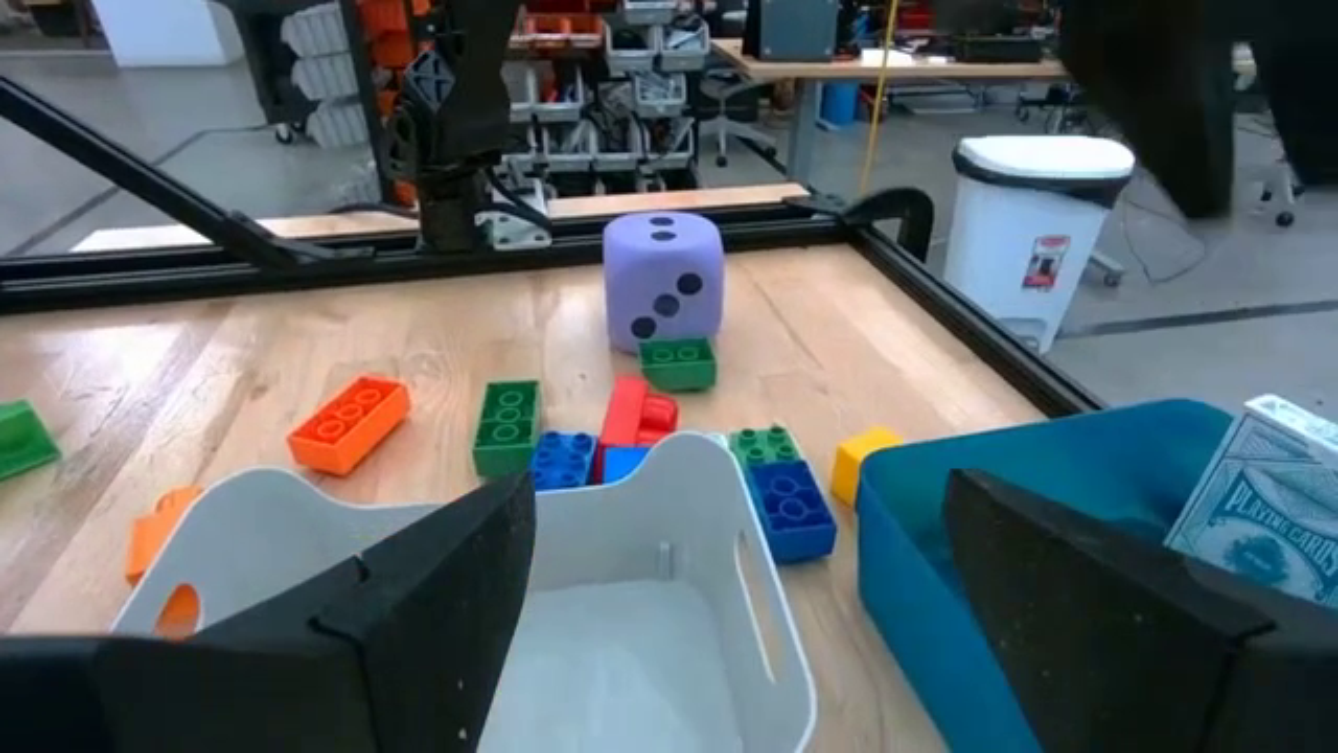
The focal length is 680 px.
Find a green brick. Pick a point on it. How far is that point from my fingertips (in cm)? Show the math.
Where the fingertips would meet: at (737, 495), depth ≈ 10.9 cm
Green brick: at (676, 362), depth ≈ 43.9 cm
Ahead = object depth − fingertip depth = 43.9 − 10.9 = 33.0 cm
Right of the fingertips ≈ -0.8 cm
Down from the fingertips ≈ -3.0 cm
Total distance = √(ahead² + right² + down²) = √(33.0² + (-0.8)² + (-3.0)²) = 33.1 cm
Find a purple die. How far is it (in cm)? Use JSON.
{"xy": [661, 243], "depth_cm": 44.1}
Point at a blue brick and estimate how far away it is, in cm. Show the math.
Position in the image: (565, 452)
Edges: (532, 461), (592, 461)
Apparent size = 592 − 532 = 60 px
Actual size ≈ 3.1 cm
Distance = focal length × actual size / apparent size = 680 × 3.1 / 60 = 35.1 cm
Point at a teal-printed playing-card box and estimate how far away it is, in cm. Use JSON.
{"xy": [1257, 526], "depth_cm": 26.8}
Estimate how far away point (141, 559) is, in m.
0.277
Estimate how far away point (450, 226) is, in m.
0.571
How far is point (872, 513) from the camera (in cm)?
26.3
